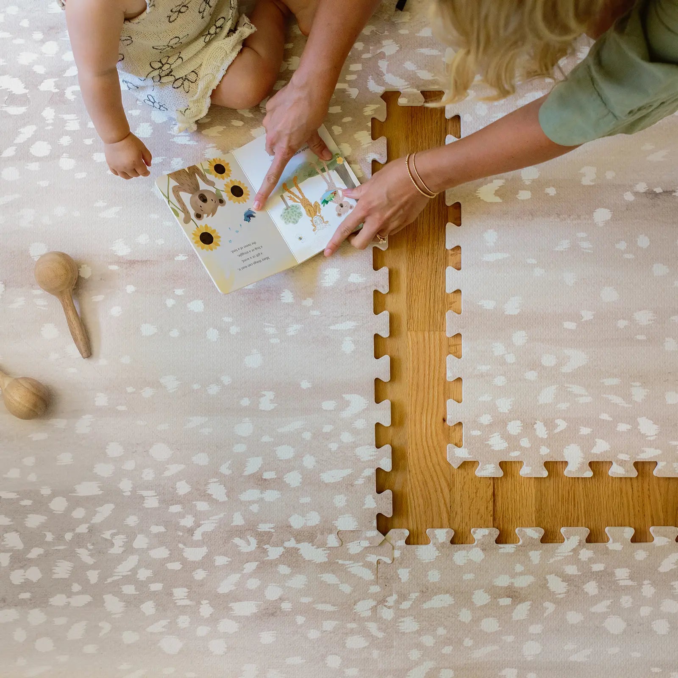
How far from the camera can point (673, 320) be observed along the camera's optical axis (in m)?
0.94

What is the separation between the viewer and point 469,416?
94cm

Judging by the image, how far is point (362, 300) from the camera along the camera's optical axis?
3.11 feet

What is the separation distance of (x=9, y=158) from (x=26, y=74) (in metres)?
0.15

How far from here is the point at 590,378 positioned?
37.0 inches

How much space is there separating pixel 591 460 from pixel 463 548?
0.83 ft

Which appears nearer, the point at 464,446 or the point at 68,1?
the point at 68,1

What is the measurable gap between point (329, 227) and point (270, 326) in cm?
19

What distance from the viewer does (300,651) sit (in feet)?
3.02

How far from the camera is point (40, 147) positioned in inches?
37.4

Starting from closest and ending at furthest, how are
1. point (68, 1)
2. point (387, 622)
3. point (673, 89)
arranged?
1. point (673, 89)
2. point (68, 1)
3. point (387, 622)

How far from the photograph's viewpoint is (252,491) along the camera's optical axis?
932 millimetres

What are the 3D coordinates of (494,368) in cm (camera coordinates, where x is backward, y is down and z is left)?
(-94, 5, -25)

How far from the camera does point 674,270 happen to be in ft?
3.10

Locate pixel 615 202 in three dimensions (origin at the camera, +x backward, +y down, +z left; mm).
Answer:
(-954, -226, -460)

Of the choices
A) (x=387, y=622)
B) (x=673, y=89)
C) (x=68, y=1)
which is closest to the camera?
(x=673, y=89)

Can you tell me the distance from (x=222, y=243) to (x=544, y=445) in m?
0.62

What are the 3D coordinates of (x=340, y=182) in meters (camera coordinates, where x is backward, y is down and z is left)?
(-0.95, -0.26, 0.00)

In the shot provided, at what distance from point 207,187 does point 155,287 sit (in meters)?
0.18

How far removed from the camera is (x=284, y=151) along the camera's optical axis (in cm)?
89

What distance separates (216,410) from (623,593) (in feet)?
2.38

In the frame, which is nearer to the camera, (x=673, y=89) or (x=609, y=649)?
(x=673, y=89)
